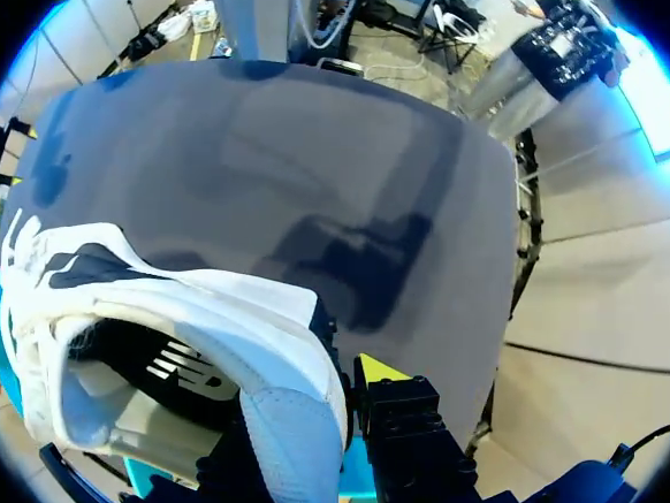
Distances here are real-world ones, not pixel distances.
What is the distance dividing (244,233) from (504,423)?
1.647 metres

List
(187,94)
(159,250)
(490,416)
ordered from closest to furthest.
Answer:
(159,250), (187,94), (490,416)

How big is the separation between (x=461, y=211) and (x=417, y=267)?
0.473 feet

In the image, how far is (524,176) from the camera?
4.761ft

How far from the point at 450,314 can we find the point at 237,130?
474 millimetres

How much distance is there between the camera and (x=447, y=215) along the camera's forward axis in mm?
392

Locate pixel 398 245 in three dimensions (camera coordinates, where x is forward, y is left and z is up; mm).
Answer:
(367, -98, 9)

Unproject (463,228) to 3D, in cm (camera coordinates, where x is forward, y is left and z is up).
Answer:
(39.4, -23.0, 4.3)

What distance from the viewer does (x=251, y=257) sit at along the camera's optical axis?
1.083 feet

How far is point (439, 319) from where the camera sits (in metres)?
0.364

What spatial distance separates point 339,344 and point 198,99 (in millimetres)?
507

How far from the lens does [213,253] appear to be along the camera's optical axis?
0.322 m

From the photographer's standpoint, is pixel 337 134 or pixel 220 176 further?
pixel 337 134

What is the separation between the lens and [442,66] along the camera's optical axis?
1502mm

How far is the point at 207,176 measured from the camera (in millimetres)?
334

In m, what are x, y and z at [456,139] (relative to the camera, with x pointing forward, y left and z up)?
(0.422, -0.250, 0.235)

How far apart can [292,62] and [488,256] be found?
97.7 cm

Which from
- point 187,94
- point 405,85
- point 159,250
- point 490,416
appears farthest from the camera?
point 405,85

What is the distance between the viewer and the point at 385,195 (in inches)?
14.80

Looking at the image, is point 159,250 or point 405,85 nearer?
point 159,250

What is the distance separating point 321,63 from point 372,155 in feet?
2.866

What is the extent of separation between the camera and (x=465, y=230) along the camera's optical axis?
39.5cm
